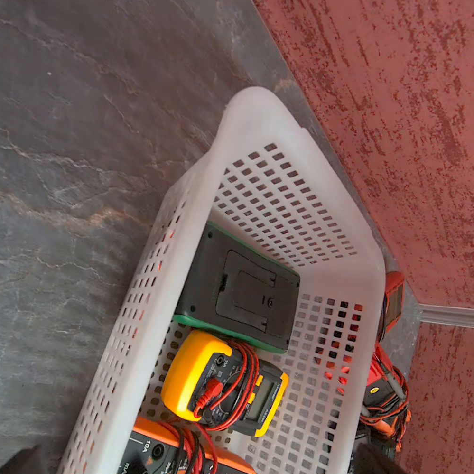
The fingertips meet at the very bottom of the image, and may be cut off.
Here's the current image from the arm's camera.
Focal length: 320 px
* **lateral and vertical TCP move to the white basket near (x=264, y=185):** right by 53 mm, up by 38 mm
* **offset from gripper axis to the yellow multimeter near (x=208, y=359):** right by 9 mm, down by 73 mm
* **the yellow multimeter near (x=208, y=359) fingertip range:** 152 mm
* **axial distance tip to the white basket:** 192 mm
